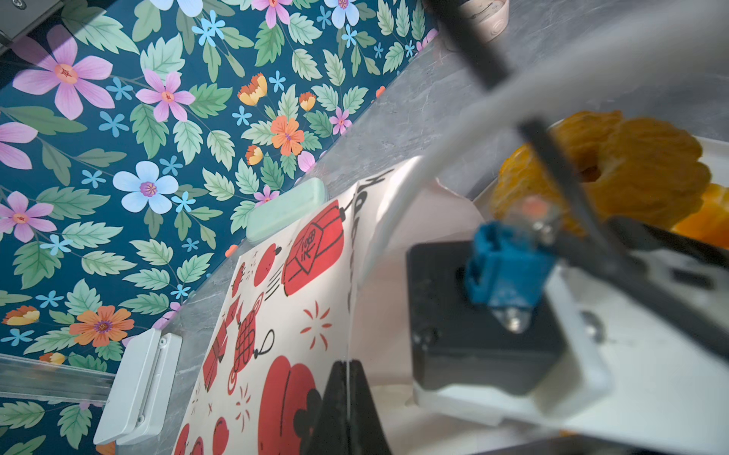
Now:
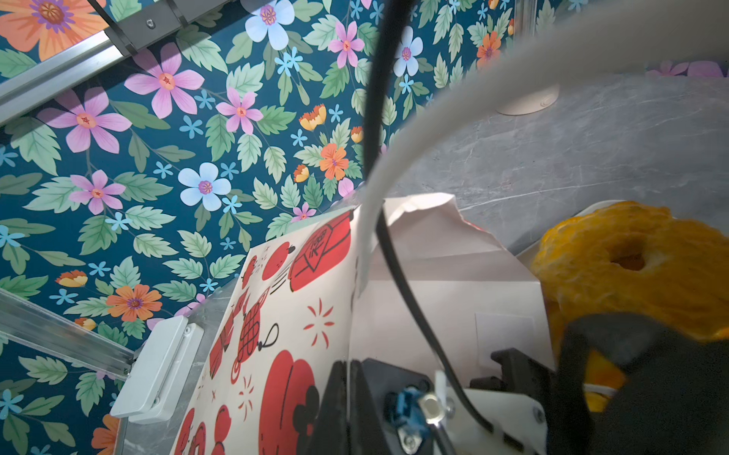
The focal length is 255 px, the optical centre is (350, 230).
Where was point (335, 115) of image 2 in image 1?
[277, 83]
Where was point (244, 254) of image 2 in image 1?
[214, 253]
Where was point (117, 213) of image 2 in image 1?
[52, 235]
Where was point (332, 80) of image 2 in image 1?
[265, 44]
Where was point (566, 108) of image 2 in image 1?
[517, 32]
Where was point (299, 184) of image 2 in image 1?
[254, 167]
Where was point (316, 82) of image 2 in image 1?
[247, 48]
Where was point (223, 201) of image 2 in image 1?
[173, 201]
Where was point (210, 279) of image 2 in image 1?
[180, 285]
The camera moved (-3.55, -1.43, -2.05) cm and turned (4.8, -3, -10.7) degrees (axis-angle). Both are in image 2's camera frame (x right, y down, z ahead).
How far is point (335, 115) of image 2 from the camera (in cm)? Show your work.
Match in image 1: (277, 83)
Lens distortion: small, but non-square pixels can throw off triangulation
Estimated depth ≈ 54.4 cm
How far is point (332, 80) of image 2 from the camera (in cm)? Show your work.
Match in image 1: (265, 44)
Lens distortion: small, but non-square pixels can throw off triangulation
Estimated depth ≈ 51.3 cm
